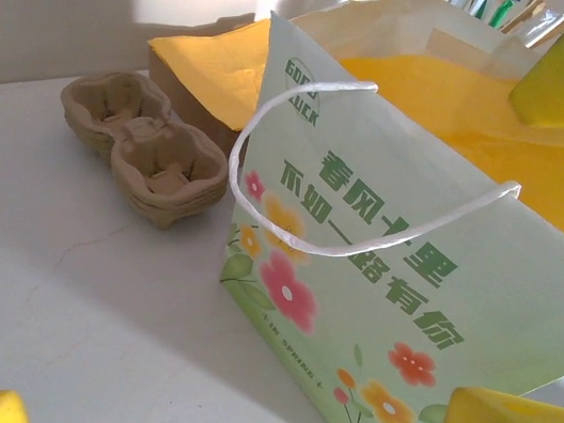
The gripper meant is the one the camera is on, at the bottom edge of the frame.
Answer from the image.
The gripper is lined up with the looped white handle once it moves 10.2 cm to the right and 2.8 cm up.
In this image, the bag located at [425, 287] sits on the gripper's right.
Along the camera's viewing axis, the looped white handle is 15.3 cm out.
Looking down the gripper's axis, the fingertips are behind the bag by 10.8 cm.
